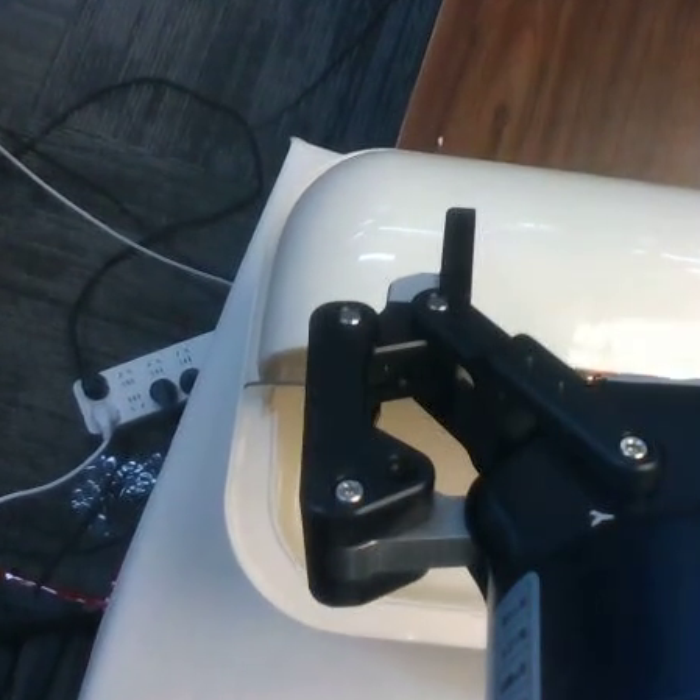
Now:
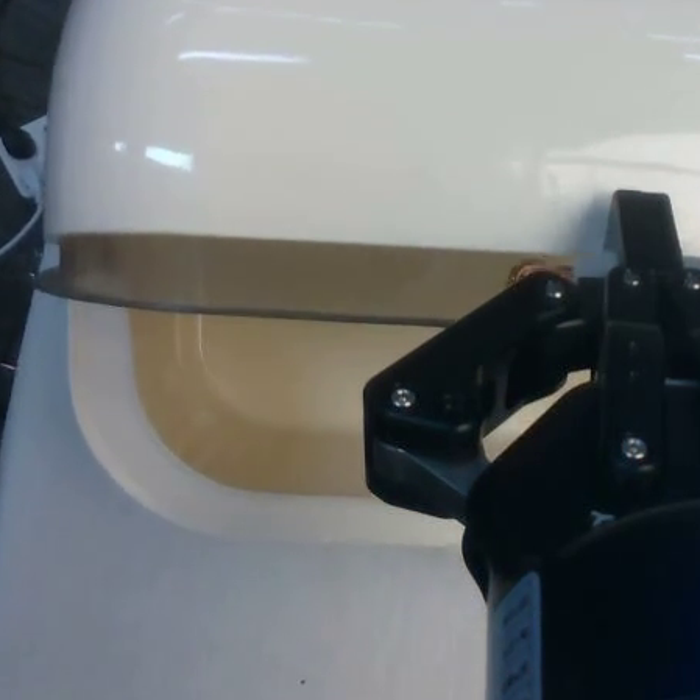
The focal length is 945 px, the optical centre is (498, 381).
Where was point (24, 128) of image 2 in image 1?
[102, 373]
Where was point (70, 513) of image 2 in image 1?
[167, 647]
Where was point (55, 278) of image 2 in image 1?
[264, 390]
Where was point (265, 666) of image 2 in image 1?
out of view
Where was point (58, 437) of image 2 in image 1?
[167, 579]
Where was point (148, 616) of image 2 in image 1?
out of view
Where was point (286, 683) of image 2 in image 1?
out of view
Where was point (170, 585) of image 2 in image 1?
out of view
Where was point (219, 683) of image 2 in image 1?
out of view
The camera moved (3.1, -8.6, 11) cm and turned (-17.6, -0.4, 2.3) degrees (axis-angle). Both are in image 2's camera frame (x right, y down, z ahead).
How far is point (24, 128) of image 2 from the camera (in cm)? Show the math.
In image 1: (102, 373)
Lens distortion: small
Corrected for the turn = (102, 373) rotated by (17.6, 0.4, -2.3) degrees = (85, 90)
Disparity in x = 85 - 24 = 61 px
Pixels from centre = 85 - 498 = -413 px
Depth = (focal length · move right - pixels from centre · move ahead) / disparity = (945 · 3.1 - (-413) · 11) / 61 = (2929.5 - (-4543)) / 61 = 7472.5 / 61 = 122.5 cm
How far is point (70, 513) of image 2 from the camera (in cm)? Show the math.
In image 1: (167, 647)
Lens distortion: small
Corrected for the turn = (167, 647) rotated by (17.6, 0.4, -2.3) degrees = (192, 362)
Disparity in y = 362 - 513 = -151 px
Pixels from centre = 362 - 381 = -19 px
Depth = (focal length · move down - pixels from centre · move ahead) / disparity = (945 · (-8.6) - (-19) · 11) / (-151) = (-8127 - (-209)) / (-151) = -7918 / (-151) = 52.4 cm
